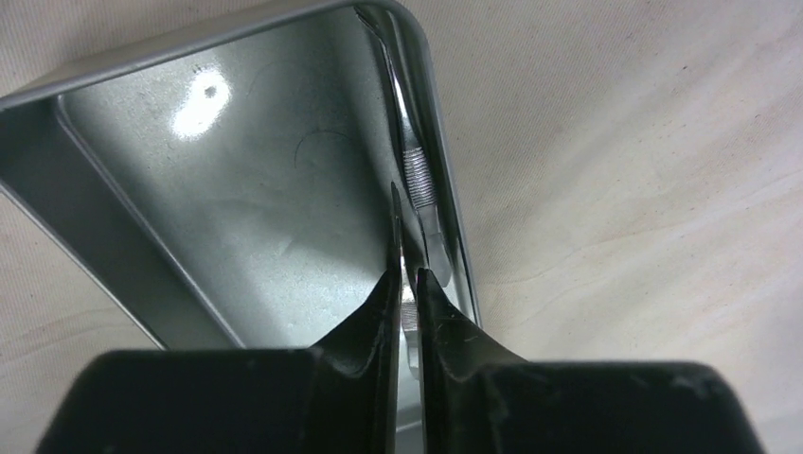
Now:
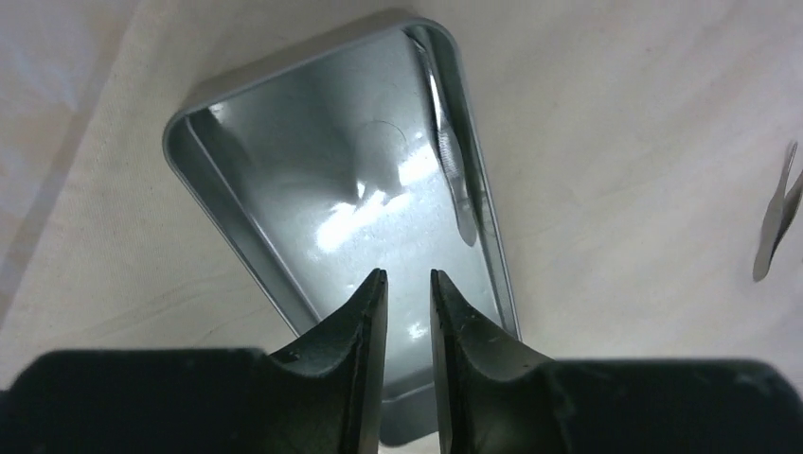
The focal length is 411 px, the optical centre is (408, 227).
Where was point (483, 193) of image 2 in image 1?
[458, 229]
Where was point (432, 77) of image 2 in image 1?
[396, 80]
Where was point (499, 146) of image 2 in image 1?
[483, 173]
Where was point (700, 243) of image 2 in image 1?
[714, 298]
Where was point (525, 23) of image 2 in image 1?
[527, 17]
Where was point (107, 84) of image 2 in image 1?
out of view
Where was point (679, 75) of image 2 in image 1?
[718, 101]
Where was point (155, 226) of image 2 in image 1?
[26, 243]
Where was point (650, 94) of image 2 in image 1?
[678, 122]
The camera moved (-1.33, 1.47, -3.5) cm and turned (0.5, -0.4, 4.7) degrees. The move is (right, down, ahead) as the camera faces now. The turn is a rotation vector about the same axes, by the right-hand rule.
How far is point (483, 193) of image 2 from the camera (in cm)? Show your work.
In image 1: (458, 229)
Lens distortion: small
Without the rotation = (458, 229) rotated by (-0.5, 0.4, -4.7) degrees = (461, 228)
Parallax in y = 228 − 193 = 35 px
Pixels from centre = 228 − 227 = 1 px
Depth = (focal length × move down − pixels from centre × move ahead) / parallax = (411 × 1.47 − 1 × (-3.5)) / 35 = (604.17 − (-3.5)) / 35 = 607.67 / 35 = 17.4 cm
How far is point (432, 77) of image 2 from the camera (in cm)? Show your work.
In image 1: (396, 80)
Lens distortion: small
Without the rotation = (396, 80) rotated by (-0.5, 0.4, -4.7) degrees = (387, 85)
Parallax in x = 387 − 432 = -45 px
Pixels from centre = 387 − 408 = -21 px
Depth = (focal length × move right − pixels from centre × move ahead) / parallax = (411 × (-1.33) − (-21) × (-3.5)) / (-45) = (-546.63 − 73.5) / (-45) = -620.13 / (-45) = 13.8 cm
